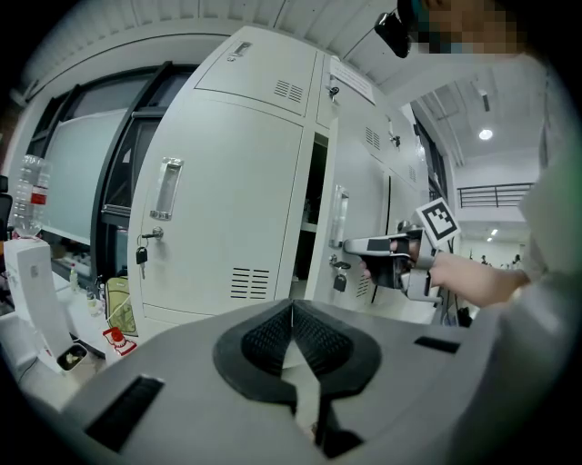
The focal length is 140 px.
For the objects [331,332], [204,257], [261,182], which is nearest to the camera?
[331,332]

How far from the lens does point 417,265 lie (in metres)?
0.16

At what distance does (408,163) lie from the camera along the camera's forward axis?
0.46 metres

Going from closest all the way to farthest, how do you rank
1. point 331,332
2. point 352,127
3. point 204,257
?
point 331,332
point 204,257
point 352,127

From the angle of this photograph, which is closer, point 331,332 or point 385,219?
point 331,332

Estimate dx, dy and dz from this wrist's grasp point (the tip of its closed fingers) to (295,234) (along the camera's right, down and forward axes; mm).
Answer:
(-1, -49, 160)

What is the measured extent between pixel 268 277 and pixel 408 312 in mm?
704

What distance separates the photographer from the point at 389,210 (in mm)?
382

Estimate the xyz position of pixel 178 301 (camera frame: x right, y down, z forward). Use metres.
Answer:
(-0.206, 0.125, 0.193)

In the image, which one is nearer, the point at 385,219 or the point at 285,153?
the point at 285,153

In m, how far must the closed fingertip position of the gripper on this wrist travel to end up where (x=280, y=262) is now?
0.16

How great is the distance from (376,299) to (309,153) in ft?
1.52

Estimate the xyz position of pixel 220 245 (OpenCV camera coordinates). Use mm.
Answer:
(-123, 23, 221)

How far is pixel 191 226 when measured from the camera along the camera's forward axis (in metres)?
0.20

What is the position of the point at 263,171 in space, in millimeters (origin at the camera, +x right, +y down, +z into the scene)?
(-53, -115, 241)

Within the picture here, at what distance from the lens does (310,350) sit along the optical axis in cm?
7.4

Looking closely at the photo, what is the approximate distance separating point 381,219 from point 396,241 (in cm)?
21.4

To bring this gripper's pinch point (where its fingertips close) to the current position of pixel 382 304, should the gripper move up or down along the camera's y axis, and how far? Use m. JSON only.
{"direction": "down", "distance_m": 0.205}

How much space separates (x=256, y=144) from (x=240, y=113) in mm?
81

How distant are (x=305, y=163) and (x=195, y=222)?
24.0cm

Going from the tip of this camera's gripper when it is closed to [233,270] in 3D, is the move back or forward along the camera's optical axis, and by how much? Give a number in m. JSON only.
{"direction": "forward", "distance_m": 0.120}

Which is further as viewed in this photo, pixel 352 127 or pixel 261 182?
pixel 352 127

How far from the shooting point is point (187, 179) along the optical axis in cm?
19.3

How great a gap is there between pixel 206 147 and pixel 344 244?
30.6cm

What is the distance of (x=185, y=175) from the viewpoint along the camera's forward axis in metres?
0.19

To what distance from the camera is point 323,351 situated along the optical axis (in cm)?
6.3

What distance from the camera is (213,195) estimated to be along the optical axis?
0.21 m
